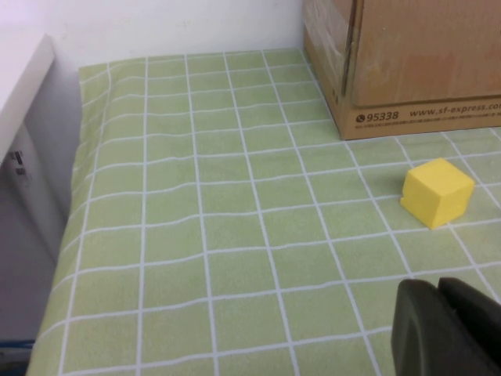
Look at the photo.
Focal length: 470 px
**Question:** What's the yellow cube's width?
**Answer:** 57 mm.

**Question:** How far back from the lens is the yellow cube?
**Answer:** 364 mm.

